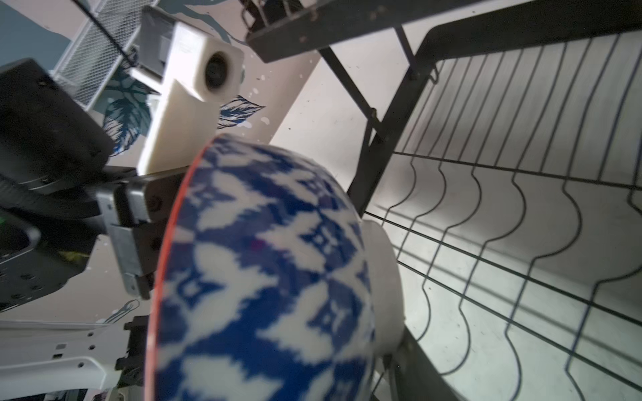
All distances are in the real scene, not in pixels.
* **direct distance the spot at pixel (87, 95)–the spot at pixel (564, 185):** 67.0 cm
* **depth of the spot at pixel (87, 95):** 39.6 cm
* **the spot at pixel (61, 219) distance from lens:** 16.3 cm
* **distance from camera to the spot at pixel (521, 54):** 25.6 cm
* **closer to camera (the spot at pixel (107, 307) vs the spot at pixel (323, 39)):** the spot at pixel (323, 39)
